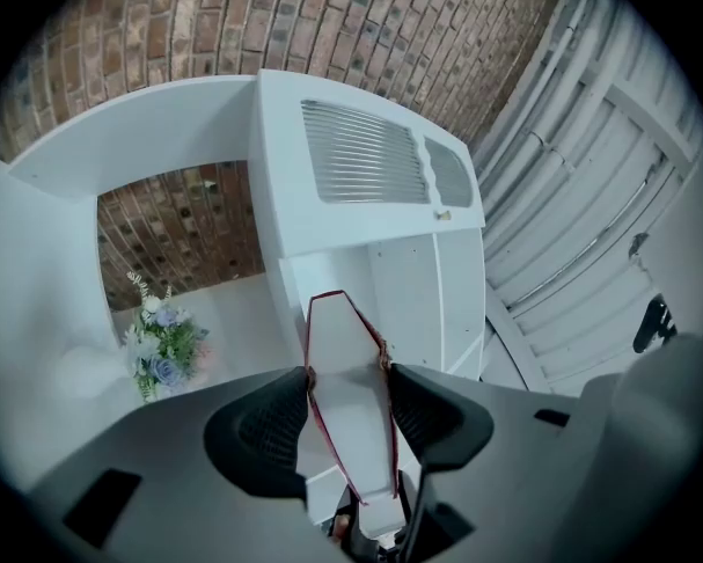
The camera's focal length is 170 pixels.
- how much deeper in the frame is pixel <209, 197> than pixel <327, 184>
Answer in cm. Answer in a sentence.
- Relative to the camera, pixel <209, 197> is deeper than pixel <327, 184> by 25.0 cm.
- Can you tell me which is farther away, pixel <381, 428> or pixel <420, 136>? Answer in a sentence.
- Depth comparison of pixel <381, 428> and pixel <420, 136>: the farther is pixel <420, 136>.
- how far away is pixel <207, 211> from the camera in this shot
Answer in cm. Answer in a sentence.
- The range from the camera to pixel <207, 211> is 50.5 cm.
